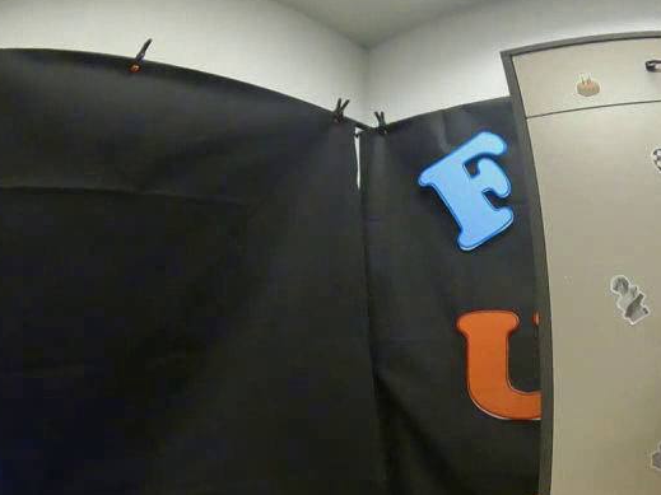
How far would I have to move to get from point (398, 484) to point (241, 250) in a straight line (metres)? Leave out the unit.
0.929
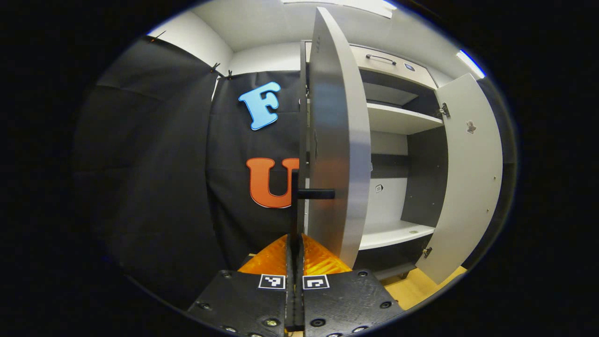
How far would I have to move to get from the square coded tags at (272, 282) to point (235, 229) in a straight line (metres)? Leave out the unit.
0.628
